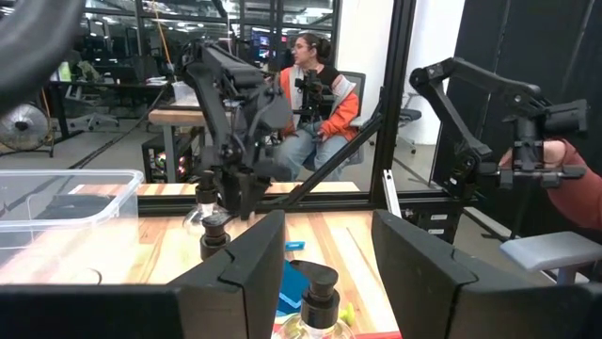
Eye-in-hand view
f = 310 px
you're the gripper. is the bottle seen at [314, 324] less than 300 mm from your fingertips? Reply YES or NO.
=> YES
